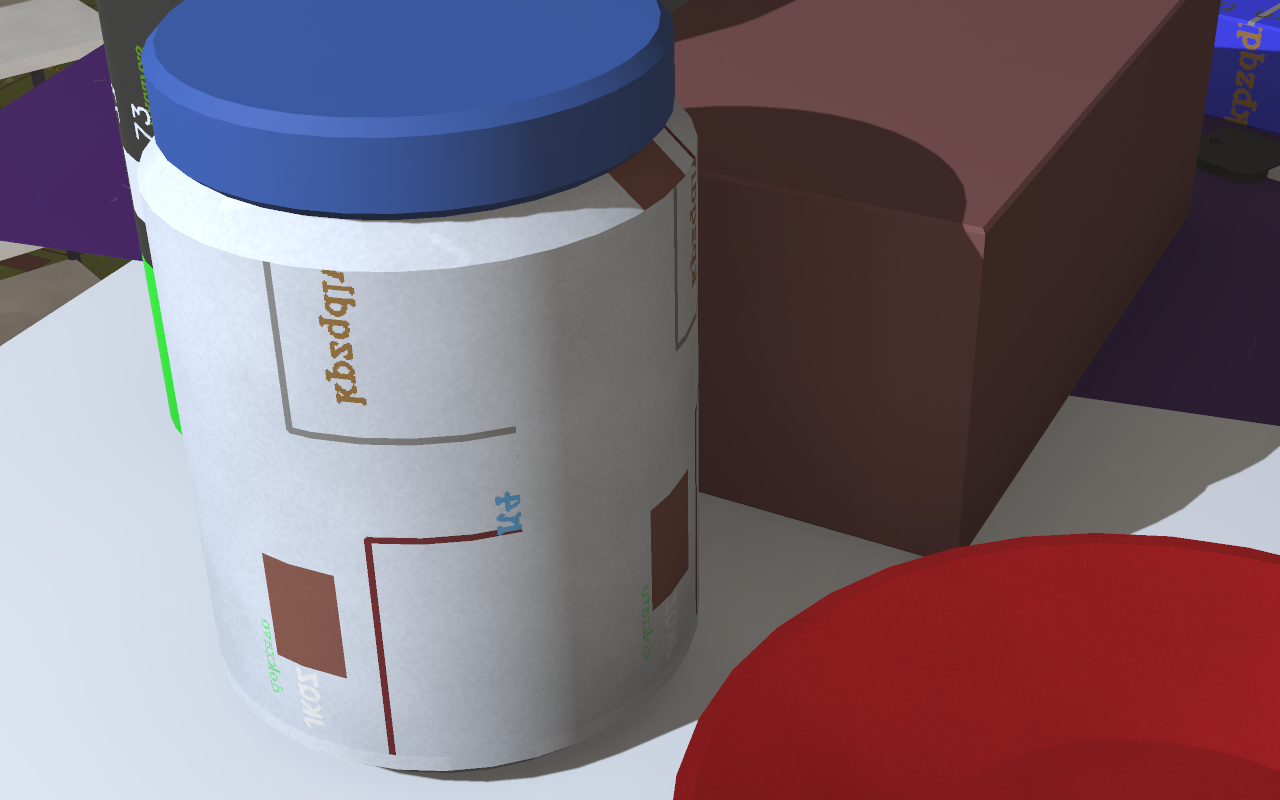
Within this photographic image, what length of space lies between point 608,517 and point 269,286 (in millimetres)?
64

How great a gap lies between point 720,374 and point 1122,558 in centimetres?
8.3

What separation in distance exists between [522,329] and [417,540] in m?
0.04

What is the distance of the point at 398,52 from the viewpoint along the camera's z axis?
0.26m

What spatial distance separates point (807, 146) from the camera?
1.127ft

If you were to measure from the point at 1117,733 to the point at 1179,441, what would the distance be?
0.10 m

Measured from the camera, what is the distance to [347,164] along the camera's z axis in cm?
24.6

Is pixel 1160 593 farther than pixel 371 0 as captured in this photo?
Yes

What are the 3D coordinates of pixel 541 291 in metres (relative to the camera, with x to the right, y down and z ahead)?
(-0.014, -0.015, 0.257)

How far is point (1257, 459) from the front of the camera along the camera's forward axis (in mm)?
379

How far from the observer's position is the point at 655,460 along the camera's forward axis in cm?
28.8

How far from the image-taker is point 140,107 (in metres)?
0.35

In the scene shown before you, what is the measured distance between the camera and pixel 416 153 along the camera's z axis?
245 mm

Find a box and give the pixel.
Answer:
(921,237)

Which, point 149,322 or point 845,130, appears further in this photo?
point 149,322

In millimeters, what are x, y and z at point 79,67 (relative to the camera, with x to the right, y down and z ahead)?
(-175, -104, 580)

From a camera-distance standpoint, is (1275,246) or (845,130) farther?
(1275,246)

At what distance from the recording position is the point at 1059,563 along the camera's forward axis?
12.47 inches
